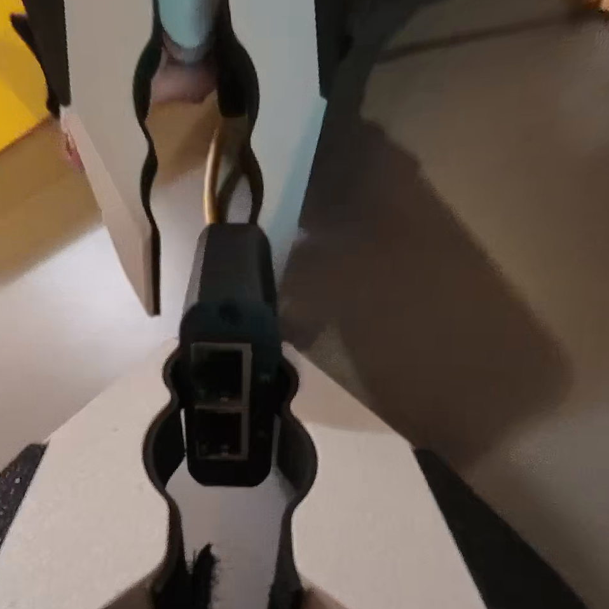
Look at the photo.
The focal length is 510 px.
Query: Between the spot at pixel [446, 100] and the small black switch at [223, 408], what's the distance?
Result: 6.2 inches
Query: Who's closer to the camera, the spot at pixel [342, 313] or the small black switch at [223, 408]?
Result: the small black switch at [223, 408]
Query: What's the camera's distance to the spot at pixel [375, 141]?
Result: 8.6 inches
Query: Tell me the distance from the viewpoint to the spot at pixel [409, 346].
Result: 6.3 inches
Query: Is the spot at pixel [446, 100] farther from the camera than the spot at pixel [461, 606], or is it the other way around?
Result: the spot at pixel [446, 100]
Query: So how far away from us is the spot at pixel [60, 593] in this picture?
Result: 2.3 inches
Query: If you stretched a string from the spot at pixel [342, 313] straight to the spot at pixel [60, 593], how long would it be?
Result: 5.1 inches
